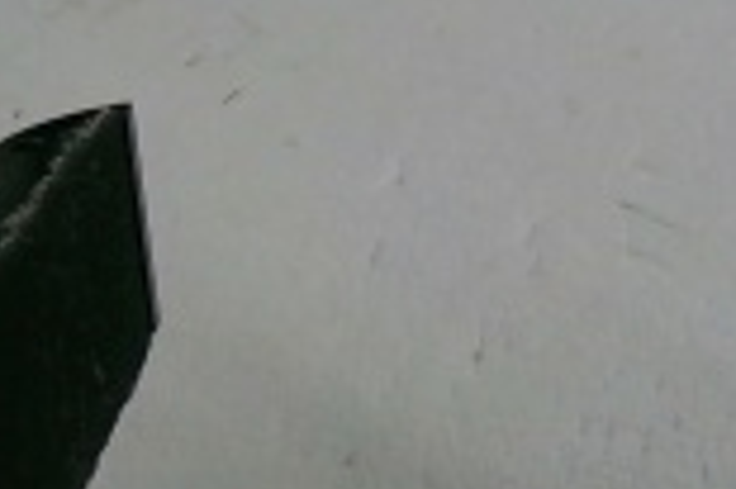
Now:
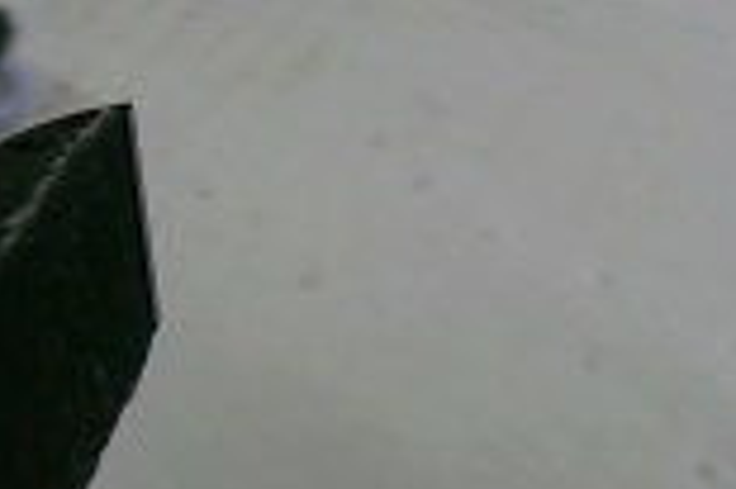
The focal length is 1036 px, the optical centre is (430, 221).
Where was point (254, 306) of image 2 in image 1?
hidden
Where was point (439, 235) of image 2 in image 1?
[242, 144]
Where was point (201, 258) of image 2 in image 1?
hidden
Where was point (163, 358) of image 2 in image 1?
out of view
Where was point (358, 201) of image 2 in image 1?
[166, 116]
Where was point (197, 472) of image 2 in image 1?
out of view
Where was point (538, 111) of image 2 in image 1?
[359, 27]
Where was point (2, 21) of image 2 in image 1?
out of view
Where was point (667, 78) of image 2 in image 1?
out of view
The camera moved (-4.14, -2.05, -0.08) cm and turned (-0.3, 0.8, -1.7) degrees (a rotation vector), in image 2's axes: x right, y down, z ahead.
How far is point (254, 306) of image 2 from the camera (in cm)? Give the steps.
Match in image 1: hidden, so can't triangulate
Depth by eye ≈ 19.5 cm
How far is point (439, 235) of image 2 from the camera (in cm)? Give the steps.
Match in image 1: (242, 144)
Lens distortion: small
Without the rotation = (242, 144) rotated by (0.3, -0.8, 1.7) degrees = (229, 133)
Parallax in x = 229 − 439 = -210 px
Pixels from centre = 229 − 430 = -201 px
Depth = (focal length × move right − pixels from centre × move ahead) ÷ parallax = (1036 × (-4.14) − (-201) × (-0.08)) ÷ (-210) = (-4289.04 − 16.08) ÷ (-210) = -4305.12 ÷ (-210) = 20.5 cm
